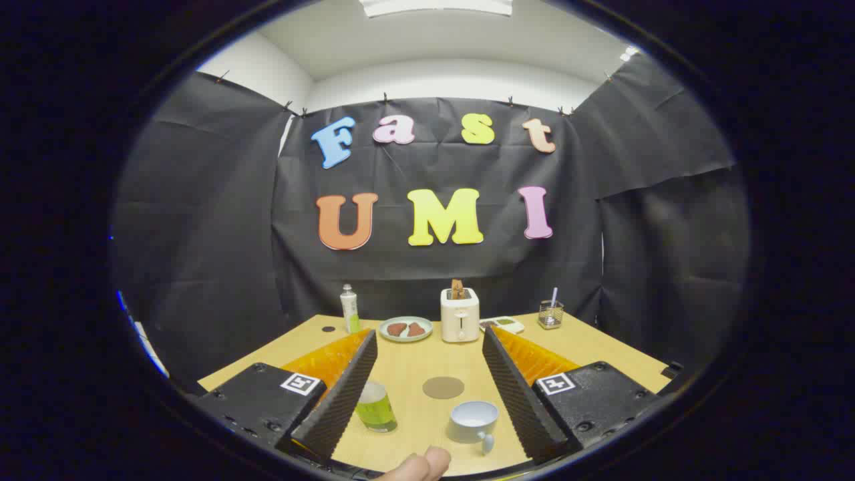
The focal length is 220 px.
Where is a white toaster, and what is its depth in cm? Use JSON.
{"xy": [461, 311], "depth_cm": 64.0}
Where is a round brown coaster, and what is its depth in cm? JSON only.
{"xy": [443, 388], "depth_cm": 39.0}
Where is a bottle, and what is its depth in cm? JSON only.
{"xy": [349, 296], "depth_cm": 70.3}
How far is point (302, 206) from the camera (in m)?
0.936
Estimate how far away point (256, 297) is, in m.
0.694
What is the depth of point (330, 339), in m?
0.624
